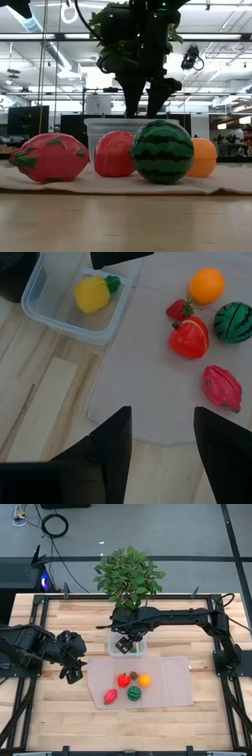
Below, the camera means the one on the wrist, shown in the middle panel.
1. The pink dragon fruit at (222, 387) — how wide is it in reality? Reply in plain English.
Approximately 5.8 cm.
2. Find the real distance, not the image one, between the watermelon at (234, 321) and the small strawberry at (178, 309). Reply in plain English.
Just about 8.6 cm.
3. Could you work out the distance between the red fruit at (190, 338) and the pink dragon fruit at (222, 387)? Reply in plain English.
Close to 8.3 cm.
